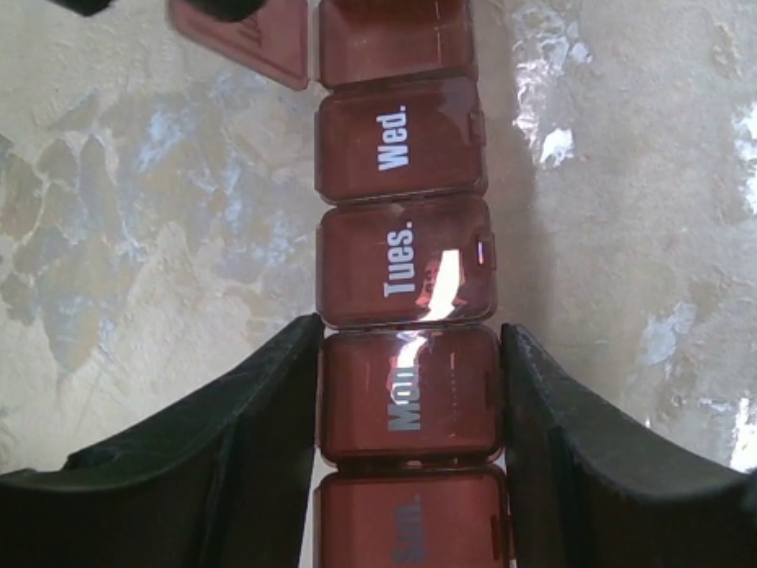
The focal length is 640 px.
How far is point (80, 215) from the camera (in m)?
0.221
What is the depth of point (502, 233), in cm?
18.1
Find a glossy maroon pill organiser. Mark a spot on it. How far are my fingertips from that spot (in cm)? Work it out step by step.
Where the fingertips would meet: at (413, 336), depth ≈ 14.8 cm
Glossy maroon pill organiser: at (407, 544), depth ≈ 12.3 cm
Ahead = object depth − fingertip depth = 12.3 − 14.8 = -2.5 cm
Right of the fingertips ≈ 0.0 cm
Down from the fingertips ≈ 3.6 cm
Straight-line distance = √(ahead² + right² + down²) = √((-2.5)² + 0.0² + 3.6²) = 4.4 cm
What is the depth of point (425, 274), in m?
0.135
